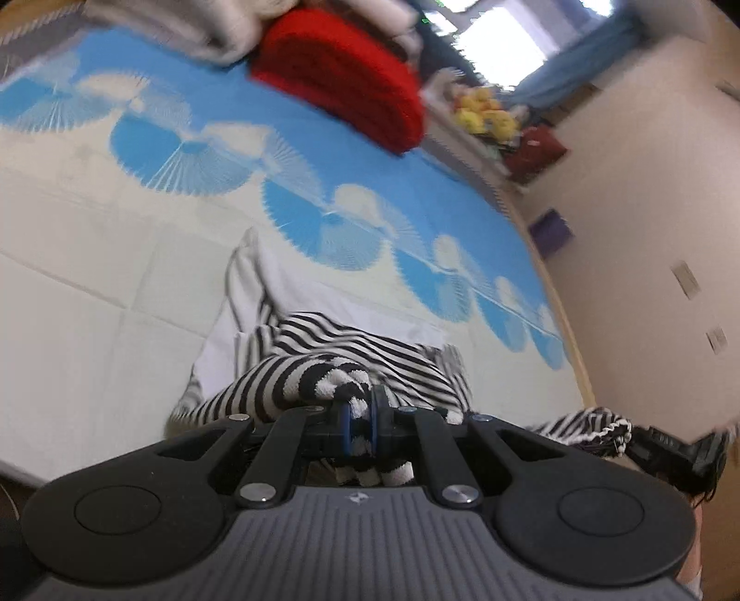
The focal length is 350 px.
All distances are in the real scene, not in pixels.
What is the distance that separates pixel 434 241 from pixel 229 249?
0.564 meters

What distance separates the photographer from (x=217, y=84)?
2.033 feet

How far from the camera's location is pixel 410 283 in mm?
698

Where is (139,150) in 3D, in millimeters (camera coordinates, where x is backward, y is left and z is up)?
(-411, 344, 245)

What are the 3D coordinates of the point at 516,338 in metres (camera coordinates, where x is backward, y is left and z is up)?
(-0.914, -0.442, -0.087)

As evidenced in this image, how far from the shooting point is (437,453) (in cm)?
7.5

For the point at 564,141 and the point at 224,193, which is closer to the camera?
the point at 224,193

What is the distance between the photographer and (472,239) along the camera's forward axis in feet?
3.492

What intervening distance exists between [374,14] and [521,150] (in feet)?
4.073

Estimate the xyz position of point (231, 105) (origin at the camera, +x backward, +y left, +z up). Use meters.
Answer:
(-0.614, 0.281, 0.438)

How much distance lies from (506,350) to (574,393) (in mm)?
515

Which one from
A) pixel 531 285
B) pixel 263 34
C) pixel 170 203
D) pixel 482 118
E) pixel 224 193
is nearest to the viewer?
pixel 170 203

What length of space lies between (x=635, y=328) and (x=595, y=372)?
0.970ft

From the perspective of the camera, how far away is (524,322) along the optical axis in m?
1.020

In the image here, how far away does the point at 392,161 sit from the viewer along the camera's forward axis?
3.215 ft

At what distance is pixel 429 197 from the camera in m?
1.010

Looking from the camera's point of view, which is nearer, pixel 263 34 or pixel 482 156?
pixel 263 34

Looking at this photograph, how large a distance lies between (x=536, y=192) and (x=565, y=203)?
0.203 m

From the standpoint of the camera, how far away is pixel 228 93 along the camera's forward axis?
2.071 feet

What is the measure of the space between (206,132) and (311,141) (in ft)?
0.916

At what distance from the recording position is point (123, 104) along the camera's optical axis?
0.421 m

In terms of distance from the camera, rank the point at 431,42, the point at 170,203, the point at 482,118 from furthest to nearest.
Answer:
the point at 482,118, the point at 431,42, the point at 170,203
